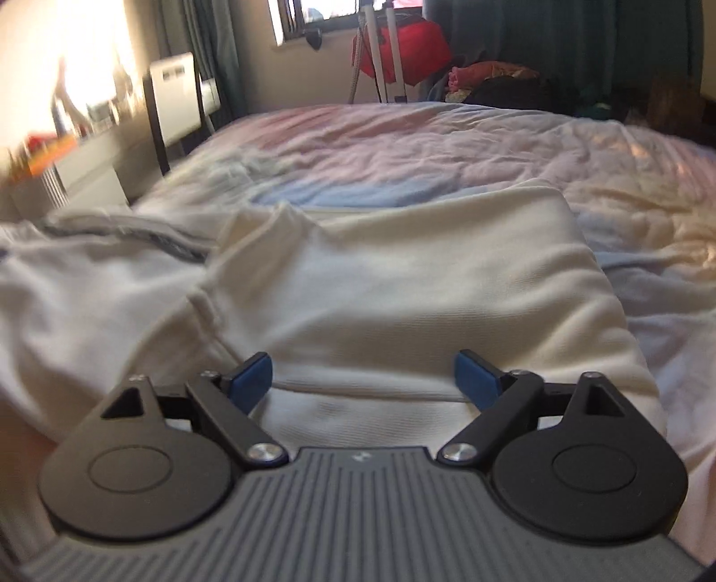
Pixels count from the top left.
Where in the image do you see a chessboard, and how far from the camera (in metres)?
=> I'd need a view that shows the chessboard, and this one doesn't.
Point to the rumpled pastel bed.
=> (448, 147)
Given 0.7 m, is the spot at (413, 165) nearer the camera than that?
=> Yep.
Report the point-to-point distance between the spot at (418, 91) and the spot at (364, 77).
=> Approximately 0.407 m.
